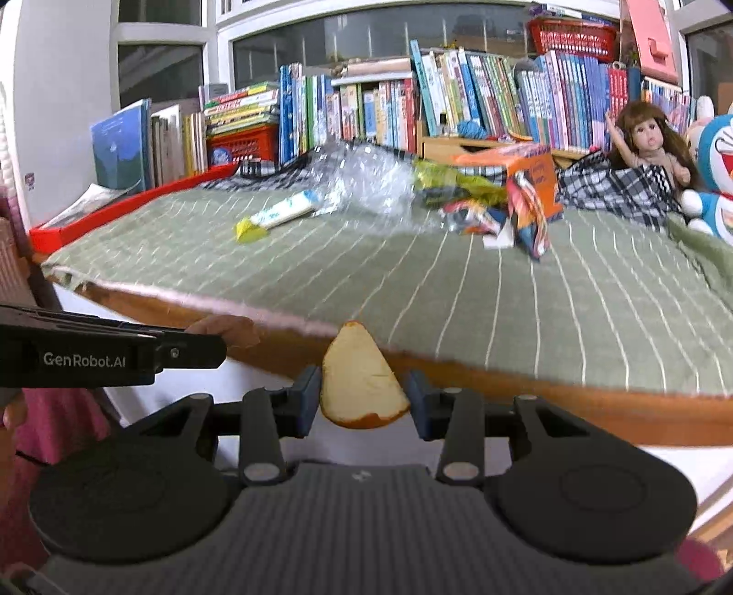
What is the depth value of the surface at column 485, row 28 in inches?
Close to 29.3 in.
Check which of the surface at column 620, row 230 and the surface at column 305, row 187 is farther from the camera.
The surface at column 305, row 187 is farther.
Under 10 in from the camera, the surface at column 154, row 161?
No
